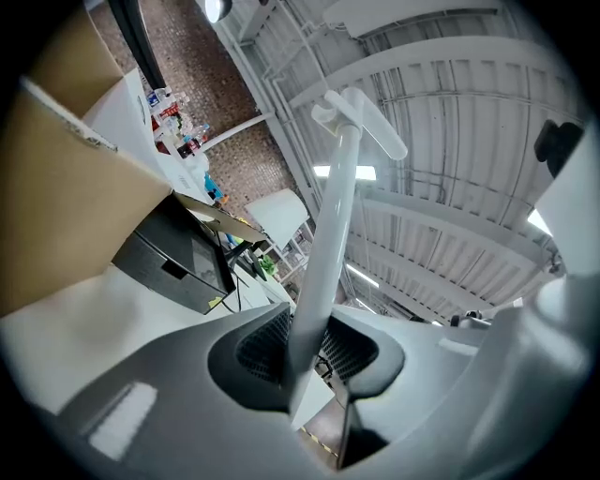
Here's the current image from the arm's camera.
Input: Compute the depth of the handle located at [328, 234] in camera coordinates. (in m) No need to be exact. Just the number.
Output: 0.09
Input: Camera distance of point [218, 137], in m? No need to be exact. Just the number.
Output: 1.97
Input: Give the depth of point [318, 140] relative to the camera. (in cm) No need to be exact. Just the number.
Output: 259
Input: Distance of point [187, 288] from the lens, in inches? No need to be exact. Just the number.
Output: 7
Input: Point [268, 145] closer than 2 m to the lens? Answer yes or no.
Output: No.
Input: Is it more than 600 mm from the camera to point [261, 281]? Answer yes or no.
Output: Yes.
